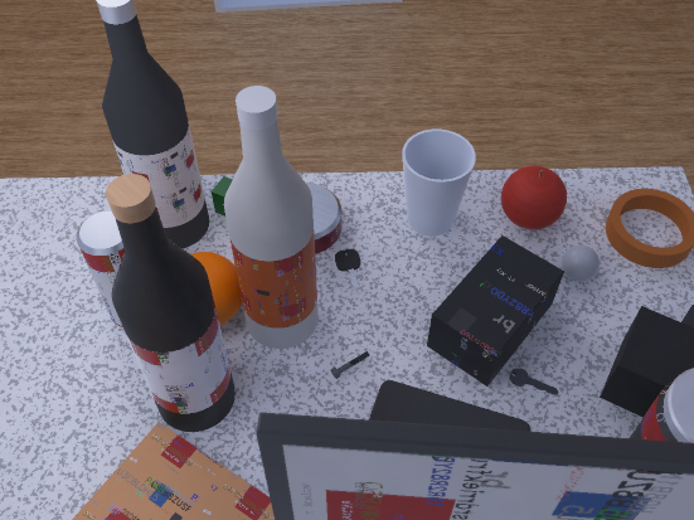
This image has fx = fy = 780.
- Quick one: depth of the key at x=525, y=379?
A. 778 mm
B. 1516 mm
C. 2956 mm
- A.
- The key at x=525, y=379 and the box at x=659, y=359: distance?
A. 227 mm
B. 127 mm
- B.
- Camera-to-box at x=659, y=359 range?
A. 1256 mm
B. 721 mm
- B.
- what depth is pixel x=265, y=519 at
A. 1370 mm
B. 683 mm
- B.
